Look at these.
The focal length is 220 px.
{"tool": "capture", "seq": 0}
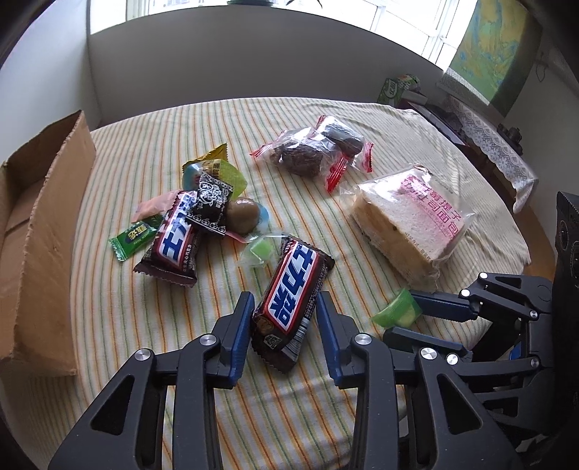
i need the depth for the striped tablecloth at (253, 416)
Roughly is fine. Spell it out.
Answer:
Ninety-three millimetres
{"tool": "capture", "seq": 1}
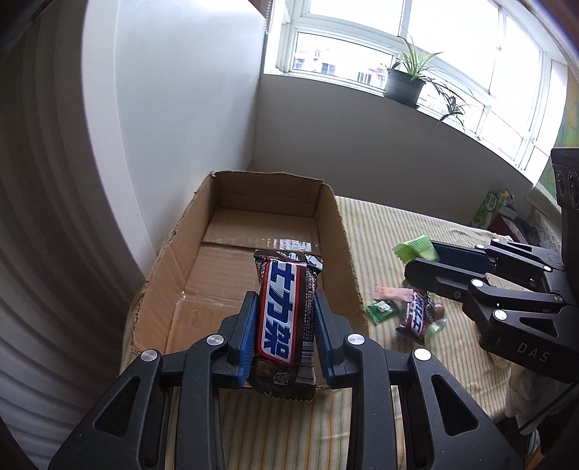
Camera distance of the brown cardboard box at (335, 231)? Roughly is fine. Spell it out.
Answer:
Two hundred forty-five millimetres
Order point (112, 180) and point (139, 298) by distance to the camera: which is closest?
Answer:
Point (112, 180)
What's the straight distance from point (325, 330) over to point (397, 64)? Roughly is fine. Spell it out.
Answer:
Seven hundred forty-seven millimetres
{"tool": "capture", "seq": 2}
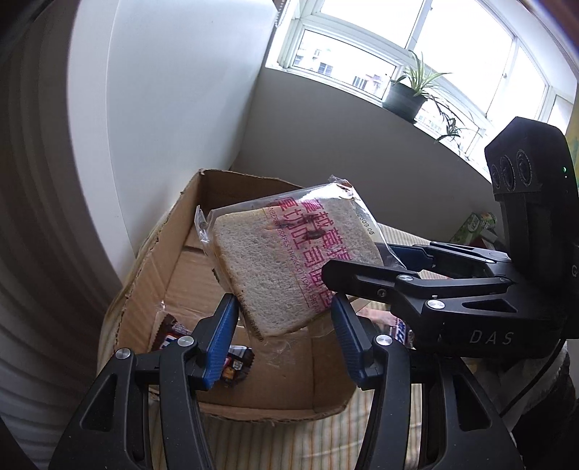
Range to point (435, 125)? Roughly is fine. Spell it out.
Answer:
One thousand one hundred fifty-six millimetres
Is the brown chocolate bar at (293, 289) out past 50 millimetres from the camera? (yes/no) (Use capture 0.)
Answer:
Yes
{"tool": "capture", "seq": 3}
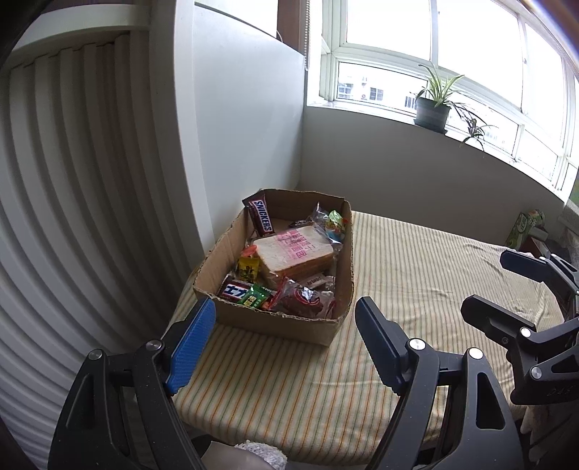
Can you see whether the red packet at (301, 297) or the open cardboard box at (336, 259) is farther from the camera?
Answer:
The open cardboard box
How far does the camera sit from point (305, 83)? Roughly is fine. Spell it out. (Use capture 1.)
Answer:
Five hundred seventy-seven millimetres
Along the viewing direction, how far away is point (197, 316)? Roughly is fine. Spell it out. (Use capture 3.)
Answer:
Ninety-one millimetres
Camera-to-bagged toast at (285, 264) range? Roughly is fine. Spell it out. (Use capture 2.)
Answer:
One hundred twenty-four millimetres
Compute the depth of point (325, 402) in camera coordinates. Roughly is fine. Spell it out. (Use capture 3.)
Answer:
One hundred eighty millimetres
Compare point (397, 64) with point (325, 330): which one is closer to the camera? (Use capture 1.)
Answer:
Point (325, 330)
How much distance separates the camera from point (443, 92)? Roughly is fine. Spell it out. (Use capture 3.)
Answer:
Five hundred twenty millimetres
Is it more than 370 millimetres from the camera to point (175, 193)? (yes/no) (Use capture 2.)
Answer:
No
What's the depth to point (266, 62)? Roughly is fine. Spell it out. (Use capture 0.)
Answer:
Five hundred forty-five millimetres
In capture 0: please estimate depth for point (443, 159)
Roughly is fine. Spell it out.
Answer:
Three hundred eight millimetres
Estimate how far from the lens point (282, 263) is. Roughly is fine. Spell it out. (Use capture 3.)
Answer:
Two hundred eighty-seven millimetres
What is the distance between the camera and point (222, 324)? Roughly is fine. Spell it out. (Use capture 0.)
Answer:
Eighty-eight millimetres
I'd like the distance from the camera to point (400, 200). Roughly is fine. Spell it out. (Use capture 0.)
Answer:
One hundred fifty-six millimetres
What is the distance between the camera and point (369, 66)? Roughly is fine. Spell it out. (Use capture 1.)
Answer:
One thousand seventeen millimetres
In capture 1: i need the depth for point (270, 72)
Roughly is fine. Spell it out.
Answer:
Six hundred fourteen millimetres
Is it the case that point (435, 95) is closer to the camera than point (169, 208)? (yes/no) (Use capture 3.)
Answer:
No
